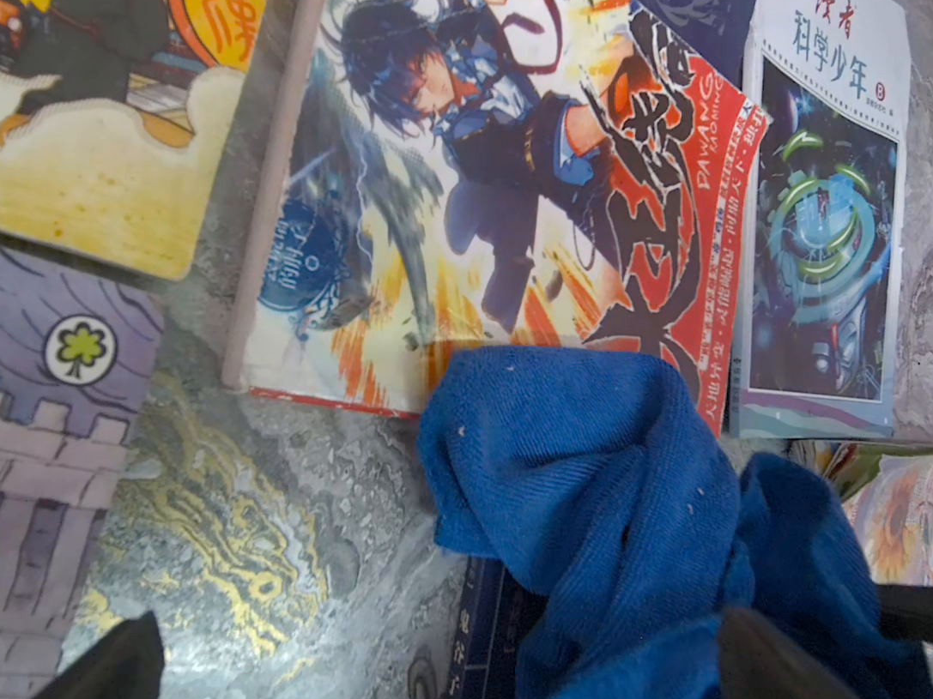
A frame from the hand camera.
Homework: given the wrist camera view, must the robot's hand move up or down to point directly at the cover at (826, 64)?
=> Head up to aim at the cover at (826, 64).
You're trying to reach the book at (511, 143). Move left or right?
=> The answer is right.
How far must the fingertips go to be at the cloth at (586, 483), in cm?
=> Roughly 9 cm.
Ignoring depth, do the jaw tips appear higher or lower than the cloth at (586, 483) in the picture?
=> In the picture, the jaw tips appear lower than the cloth at (586, 483).
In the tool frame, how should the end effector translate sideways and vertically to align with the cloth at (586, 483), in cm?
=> Move 4 cm right and 3 cm down.
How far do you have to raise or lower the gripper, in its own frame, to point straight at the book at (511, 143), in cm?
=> It's 5 cm up.
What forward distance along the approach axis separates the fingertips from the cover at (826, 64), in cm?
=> 29 cm along the approach axis.
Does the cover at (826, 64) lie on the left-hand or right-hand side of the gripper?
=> Easy: right.
